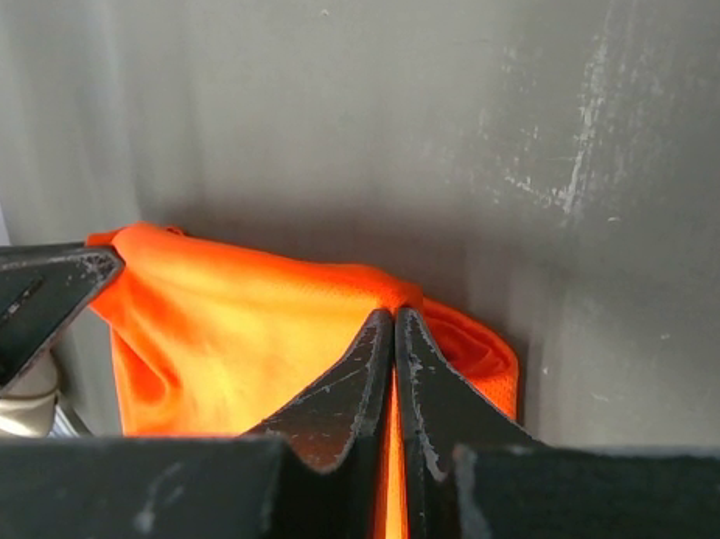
Operator: If I'm looking through this camera, how far away is the spot at 555,126?
Robot: roughly 132 millimeters
Operator: Of the spot at 226,156 and the spot at 123,81, which sits deeper in the scene?
Robot: the spot at 123,81
Operator: distance from camera to the spot at 346,166?
Robot: roughly 193 millimeters
Operator: Tell me which of the spot at 314,364 and the spot at 76,278 sits nearer to the lens.
Robot: the spot at 314,364
